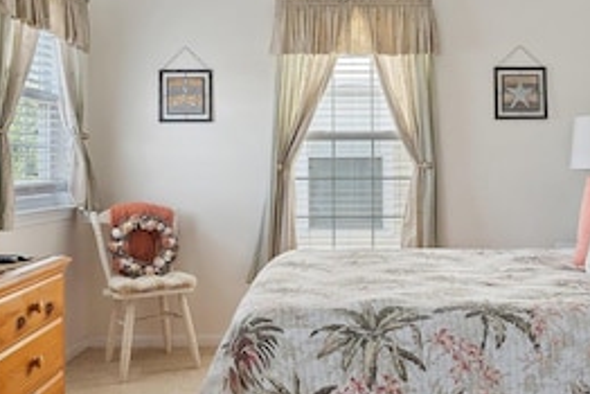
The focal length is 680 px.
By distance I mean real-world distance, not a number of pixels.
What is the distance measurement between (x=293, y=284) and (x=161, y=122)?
2.46m

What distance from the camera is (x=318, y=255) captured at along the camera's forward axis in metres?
3.32

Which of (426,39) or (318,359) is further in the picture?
(426,39)

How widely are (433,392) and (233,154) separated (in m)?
2.85

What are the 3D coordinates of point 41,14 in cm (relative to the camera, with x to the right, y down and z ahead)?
(-138, -101, 378)

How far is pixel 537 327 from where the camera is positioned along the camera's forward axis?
6.79 feet

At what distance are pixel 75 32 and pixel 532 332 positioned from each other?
334cm

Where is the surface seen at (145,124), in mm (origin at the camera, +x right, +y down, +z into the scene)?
(-1003, -499, 4680)

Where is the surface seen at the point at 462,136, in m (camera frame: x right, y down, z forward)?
(1.15, -0.42, 4.55)

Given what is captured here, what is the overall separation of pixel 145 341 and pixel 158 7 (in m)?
2.25

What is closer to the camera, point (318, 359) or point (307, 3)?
point (318, 359)

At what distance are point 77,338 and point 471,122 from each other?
2.96 meters

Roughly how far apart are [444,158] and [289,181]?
1.07 meters

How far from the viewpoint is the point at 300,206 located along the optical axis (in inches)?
186

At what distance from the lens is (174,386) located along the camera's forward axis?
3.89 m

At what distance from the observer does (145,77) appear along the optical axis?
4664 mm

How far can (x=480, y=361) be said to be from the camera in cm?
208

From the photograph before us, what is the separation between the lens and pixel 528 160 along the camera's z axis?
4.54 meters

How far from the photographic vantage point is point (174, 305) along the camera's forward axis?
4680 millimetres

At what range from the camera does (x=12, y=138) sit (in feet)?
12.7
